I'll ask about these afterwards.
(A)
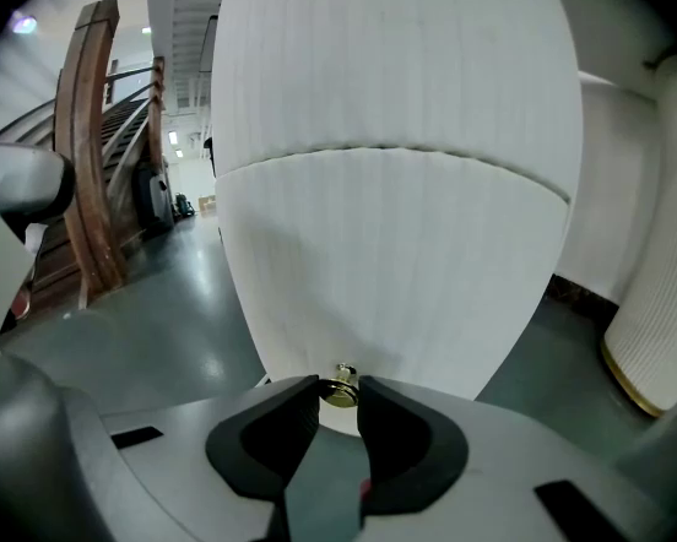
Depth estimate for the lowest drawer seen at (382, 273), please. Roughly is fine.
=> 9 cm.
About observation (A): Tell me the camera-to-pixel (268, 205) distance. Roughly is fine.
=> 9 cm.
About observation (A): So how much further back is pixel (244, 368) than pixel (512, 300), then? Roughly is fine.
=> 14 cm.
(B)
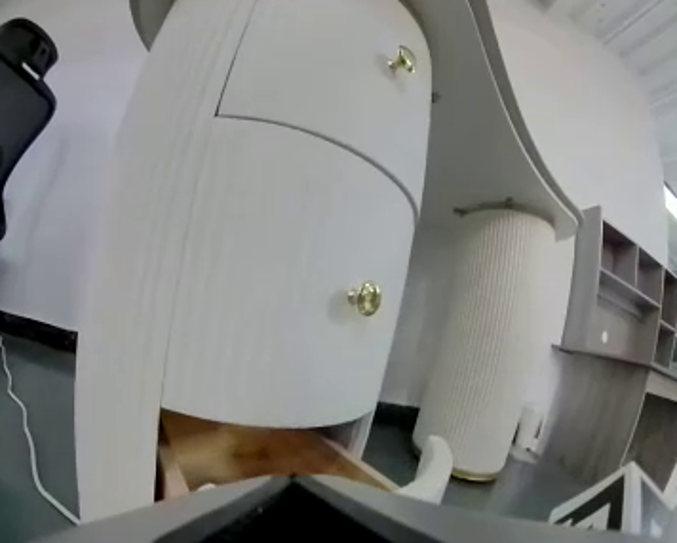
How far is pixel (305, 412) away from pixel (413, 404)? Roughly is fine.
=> 87 cm.
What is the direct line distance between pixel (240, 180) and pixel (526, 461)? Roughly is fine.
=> 117 cm.
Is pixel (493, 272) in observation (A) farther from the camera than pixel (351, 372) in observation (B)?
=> No.
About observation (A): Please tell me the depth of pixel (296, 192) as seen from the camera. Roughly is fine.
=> 8 cm.
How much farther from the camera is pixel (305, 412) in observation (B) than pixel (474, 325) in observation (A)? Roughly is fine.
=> 11 cm.
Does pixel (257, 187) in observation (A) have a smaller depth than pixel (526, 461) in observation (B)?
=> Yes.
